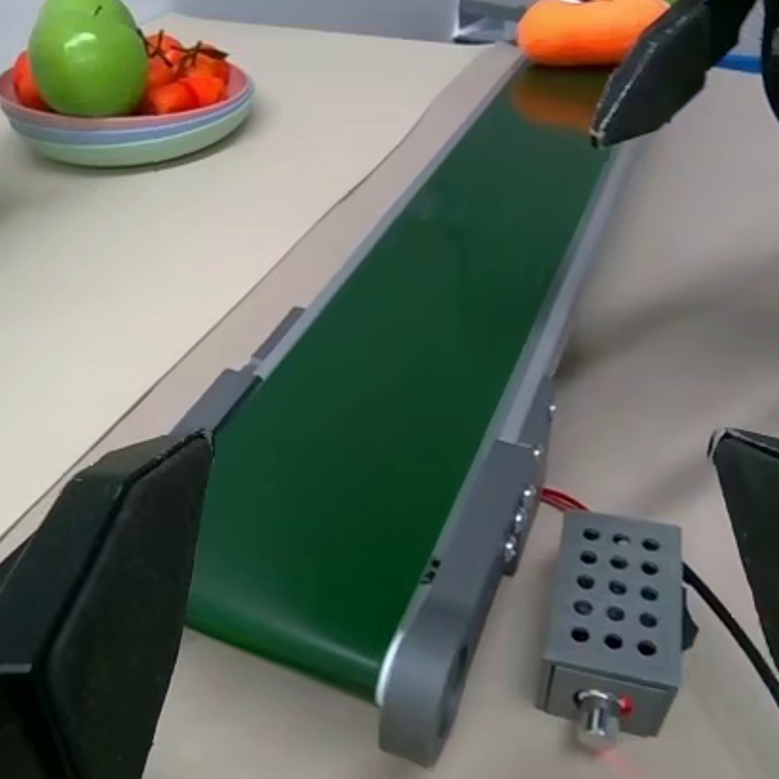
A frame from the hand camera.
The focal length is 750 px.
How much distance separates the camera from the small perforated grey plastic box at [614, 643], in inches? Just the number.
8.7

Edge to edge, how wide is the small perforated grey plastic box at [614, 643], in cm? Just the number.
3.8

